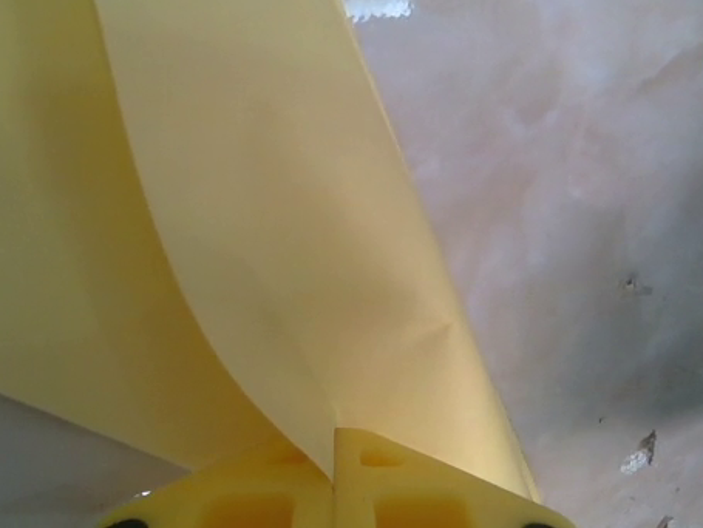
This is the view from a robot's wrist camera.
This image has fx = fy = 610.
How much distance separates the camera from the paper at x=232, y=170?
(A) 5.4 centimeters (B) 3.8 centimeters (C) 7.7 centimeters (D) 11.0 centimeters
C
How much distance separates the camera from point x=586, y=522?
(A) 10.4 centimeters (B) 16.0 centimeters
B
How much distance separates the camera from point x=79, y=437?
(A) 8.1 centimeters (B) 1.7 centimeters (C) 2.8 centimeters (D) 4.8 centimeters
A
How much distance separates the camera from point x=462, y=221?
(A) 18.7 centimeters (B) 10.2 centimeters (C) 34.5 centimeters (D) 63.5 centimeters
B
